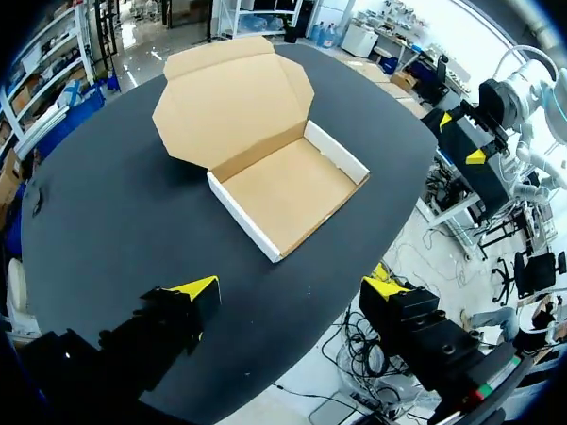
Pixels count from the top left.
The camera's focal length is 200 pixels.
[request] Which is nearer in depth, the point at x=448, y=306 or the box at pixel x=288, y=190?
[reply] box at pixel x=288, y=190
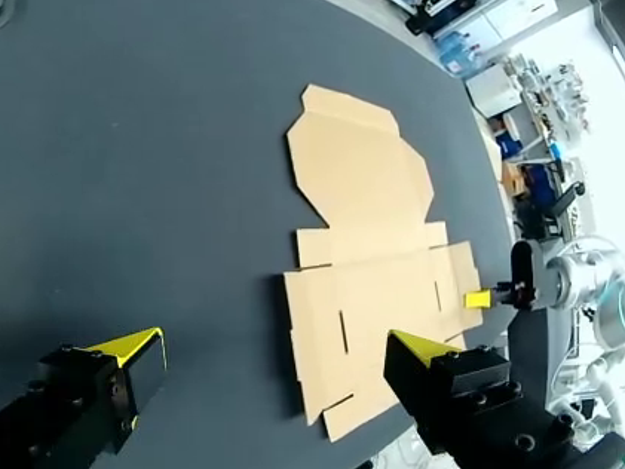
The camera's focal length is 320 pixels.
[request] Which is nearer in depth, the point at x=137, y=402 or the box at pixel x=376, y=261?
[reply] point at x=137, y=402
